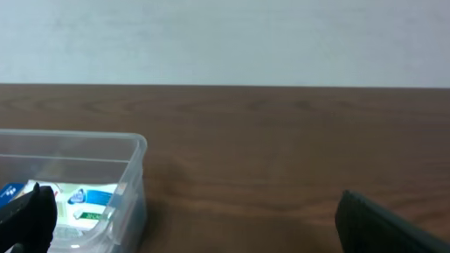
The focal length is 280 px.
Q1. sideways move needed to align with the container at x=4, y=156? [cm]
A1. Left 22.7 centimeters

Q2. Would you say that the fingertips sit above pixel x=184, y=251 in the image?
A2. Yes

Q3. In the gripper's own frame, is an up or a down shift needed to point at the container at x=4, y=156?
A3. Down

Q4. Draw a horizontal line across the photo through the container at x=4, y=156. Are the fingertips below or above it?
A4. Below

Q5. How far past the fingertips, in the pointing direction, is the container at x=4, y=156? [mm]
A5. About 205 millimeters

